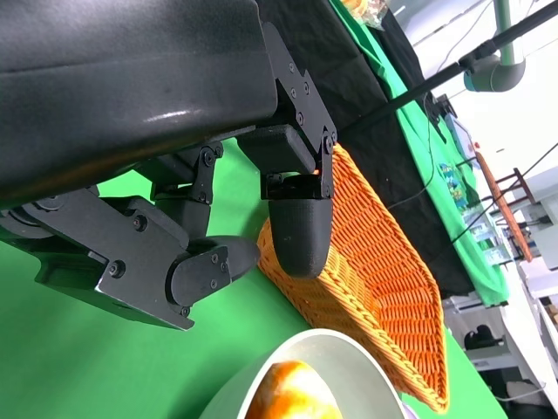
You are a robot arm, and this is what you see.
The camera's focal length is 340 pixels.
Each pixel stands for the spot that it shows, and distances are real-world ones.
Euclidean distance the spot at pixel 428,37 to the spot at pixel 357,266: 53 inches
distance between the spot at pixel 426,323 and the spot at pixel 172,296: 17 inches
the spot at pixel 127,120 distance from viewpoint: 2 inches
estimated depth of the spot at pixel 428,37: 56 inches
